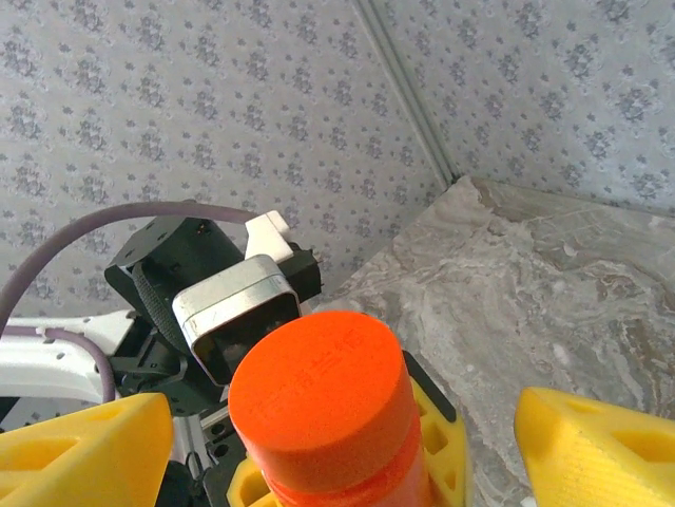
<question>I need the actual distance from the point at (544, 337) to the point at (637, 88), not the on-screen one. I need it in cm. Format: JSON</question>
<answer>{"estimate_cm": 32.7}</answer>
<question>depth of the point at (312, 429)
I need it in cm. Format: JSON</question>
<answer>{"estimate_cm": 9.6}</answer>
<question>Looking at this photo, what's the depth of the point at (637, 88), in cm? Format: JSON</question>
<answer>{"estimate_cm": 49.8}</answer>
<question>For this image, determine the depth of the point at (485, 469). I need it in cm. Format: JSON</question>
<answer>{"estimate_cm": 45.6}</answer>
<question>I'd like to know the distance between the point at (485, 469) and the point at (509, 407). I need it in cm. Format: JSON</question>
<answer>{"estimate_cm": 7.9}</answer>
